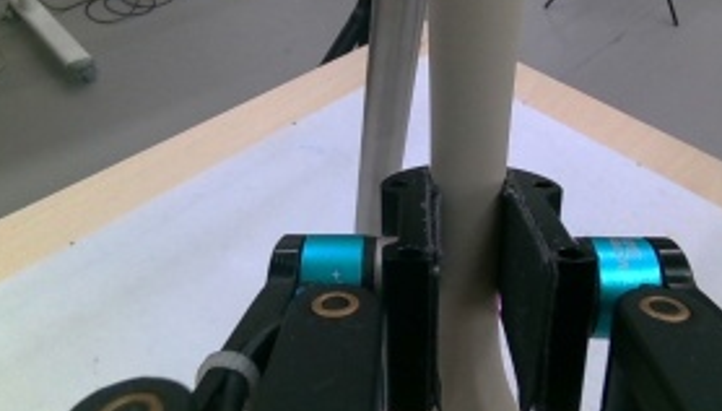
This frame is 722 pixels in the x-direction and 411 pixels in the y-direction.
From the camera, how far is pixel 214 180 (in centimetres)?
44.8

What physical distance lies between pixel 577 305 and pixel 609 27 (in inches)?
95.85

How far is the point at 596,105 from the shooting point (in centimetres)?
60.0

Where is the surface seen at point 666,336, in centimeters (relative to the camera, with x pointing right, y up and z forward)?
(3.6, -1.5, 6.3)

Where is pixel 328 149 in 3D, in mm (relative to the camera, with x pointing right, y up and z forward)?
(-27, 48, 487)

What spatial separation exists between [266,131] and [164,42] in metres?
1.408

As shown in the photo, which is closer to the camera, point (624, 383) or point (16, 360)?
point (624, 383)

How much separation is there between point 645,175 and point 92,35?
1.716 metres

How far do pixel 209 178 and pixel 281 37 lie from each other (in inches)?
58.51

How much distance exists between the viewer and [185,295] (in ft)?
1.220

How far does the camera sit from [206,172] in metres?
0.454

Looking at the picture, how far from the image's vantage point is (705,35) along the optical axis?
2213 mm

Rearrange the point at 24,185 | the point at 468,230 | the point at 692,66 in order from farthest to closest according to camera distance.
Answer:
1. the point at 692,66
2. the point at 24,185
3. the point at 468,230

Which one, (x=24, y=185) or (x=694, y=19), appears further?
(x=694, y=19)

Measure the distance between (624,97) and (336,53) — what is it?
1001mm

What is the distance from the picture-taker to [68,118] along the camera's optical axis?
146.6 centimetres

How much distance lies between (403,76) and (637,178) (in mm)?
375

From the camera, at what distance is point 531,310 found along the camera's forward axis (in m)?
0.078

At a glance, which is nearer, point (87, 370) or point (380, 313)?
point (380, 313)

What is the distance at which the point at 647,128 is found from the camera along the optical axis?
576mm

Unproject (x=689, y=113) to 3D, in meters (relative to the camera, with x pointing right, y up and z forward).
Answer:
(1.091, 0.306, 1.766)

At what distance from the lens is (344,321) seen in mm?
66

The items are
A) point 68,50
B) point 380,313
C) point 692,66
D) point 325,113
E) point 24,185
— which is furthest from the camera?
point 692,66
